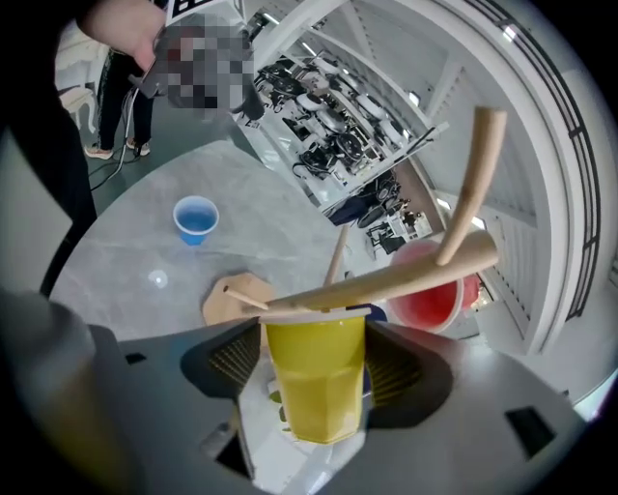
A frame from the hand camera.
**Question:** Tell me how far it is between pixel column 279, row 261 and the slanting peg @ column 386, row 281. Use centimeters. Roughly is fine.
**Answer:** 32 centimeters.

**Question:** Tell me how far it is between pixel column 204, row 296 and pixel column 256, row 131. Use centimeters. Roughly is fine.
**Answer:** 290 centimeters.

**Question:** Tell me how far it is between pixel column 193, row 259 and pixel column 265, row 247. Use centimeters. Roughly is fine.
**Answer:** 17 centimeters.

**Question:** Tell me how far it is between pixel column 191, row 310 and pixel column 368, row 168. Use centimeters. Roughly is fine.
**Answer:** 172 centimeters.

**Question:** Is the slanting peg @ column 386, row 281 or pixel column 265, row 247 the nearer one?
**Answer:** The slanting peg @ column 386, row 281.

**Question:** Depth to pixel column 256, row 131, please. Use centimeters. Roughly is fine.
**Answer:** 204 centimeters.

